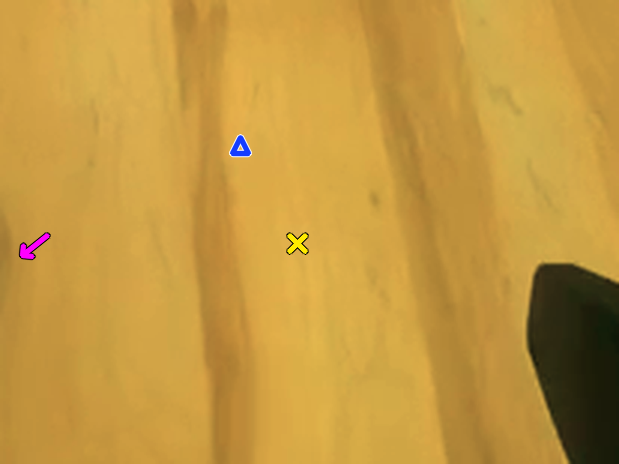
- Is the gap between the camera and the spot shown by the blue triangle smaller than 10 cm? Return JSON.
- {"value": false}
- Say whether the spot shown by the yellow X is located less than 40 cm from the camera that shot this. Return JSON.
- {"value": true}
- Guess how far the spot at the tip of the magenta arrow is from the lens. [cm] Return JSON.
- {"value_cm": 21.7}
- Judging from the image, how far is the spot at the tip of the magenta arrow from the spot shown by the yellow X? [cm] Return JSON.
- {"value_cm": 6.3}
